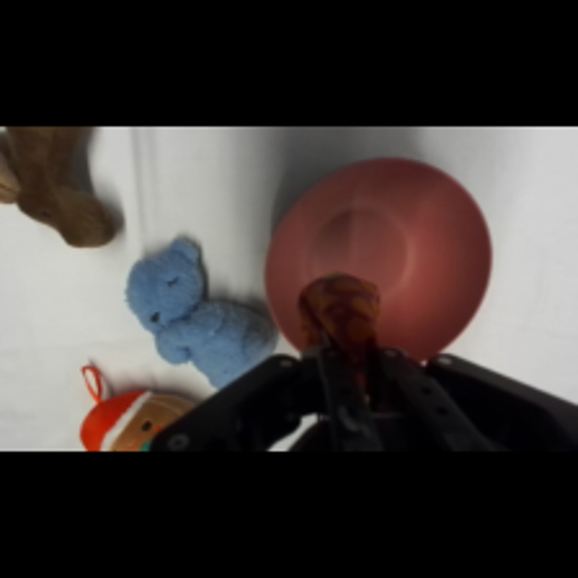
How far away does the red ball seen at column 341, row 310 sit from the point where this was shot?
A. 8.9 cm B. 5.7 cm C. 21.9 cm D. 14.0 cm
D
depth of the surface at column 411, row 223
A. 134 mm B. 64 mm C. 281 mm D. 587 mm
C
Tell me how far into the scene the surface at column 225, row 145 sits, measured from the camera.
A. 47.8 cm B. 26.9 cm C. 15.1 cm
B
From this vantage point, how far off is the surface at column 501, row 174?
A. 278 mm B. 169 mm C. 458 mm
A
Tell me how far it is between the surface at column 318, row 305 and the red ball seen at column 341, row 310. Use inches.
0.5 in.
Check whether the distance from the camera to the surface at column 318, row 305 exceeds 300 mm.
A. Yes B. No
B
